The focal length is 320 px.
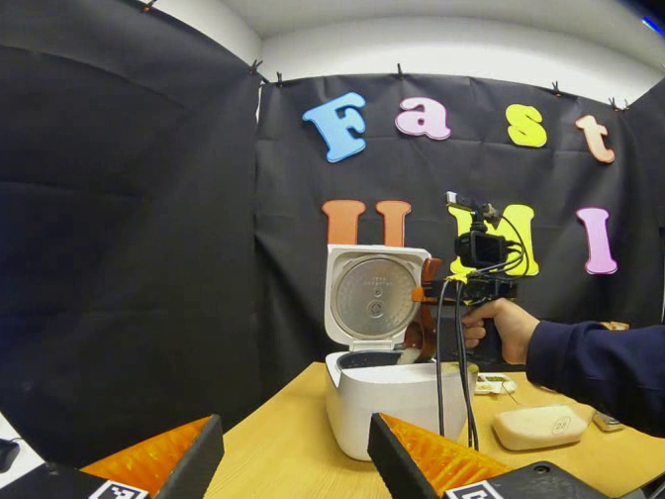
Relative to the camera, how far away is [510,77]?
1.126 metres

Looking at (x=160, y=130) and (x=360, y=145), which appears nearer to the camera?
(x=160, y=130)

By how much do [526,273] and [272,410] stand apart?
943mm

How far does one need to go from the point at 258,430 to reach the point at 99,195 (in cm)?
70.5

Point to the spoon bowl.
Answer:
(413,348)

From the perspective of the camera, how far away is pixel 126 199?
0.680m

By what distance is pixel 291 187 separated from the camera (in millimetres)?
1144

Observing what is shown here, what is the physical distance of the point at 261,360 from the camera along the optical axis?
1065 mm

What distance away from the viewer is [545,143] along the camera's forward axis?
3.328 feet

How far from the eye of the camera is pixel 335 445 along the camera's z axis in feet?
1.479

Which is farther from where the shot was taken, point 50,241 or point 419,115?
point 419,115

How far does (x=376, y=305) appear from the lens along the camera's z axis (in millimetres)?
665

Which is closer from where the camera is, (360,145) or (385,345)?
(385,345)

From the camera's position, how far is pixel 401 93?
3.794ft

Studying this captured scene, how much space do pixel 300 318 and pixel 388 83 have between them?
1.147 metres

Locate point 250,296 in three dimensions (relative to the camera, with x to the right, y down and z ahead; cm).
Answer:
(-28.6, 18.5, 106.9)

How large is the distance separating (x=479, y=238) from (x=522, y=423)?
1.247 ft

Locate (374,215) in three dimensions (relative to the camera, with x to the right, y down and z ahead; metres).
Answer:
(0.149, -0.138, 1.105)
